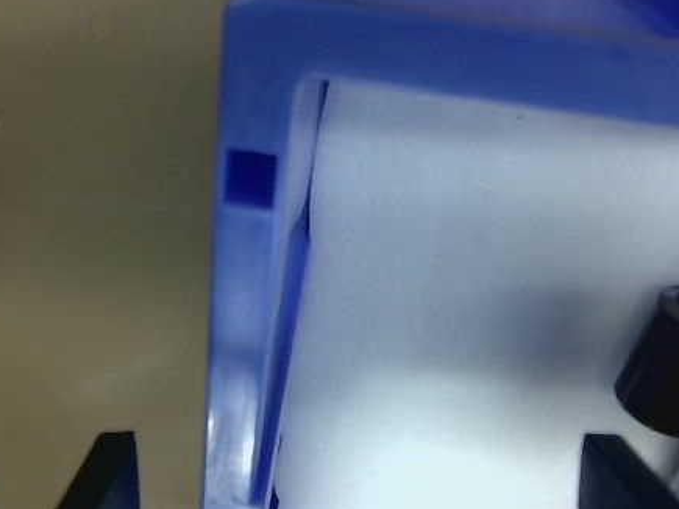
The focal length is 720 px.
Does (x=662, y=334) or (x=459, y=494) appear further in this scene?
(x=459, y=494)

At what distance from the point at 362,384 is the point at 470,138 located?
0.11m

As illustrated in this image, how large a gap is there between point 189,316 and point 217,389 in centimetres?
15.8

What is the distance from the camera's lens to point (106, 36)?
0.24 meters

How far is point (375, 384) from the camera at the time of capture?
0.28 metres

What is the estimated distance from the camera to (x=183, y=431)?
1.116 feet

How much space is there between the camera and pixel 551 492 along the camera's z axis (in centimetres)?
30.2

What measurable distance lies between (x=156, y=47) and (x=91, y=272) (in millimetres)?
103

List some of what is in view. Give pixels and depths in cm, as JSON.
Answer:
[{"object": "blue side wall", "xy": [247, 311], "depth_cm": 13.9}]

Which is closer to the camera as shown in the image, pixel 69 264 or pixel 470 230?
pixel 470 230

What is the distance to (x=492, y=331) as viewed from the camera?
0.27 meters

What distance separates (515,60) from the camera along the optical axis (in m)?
0.11

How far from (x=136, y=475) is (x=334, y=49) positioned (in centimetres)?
9.2

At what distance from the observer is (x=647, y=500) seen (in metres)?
0.12

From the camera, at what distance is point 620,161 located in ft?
0.74

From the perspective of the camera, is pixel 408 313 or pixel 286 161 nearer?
pixel 286 161

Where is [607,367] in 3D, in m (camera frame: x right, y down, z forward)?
(0.095, 0.040, 0.267)

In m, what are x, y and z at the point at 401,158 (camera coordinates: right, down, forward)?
(0.020, -0.031, 0.231)
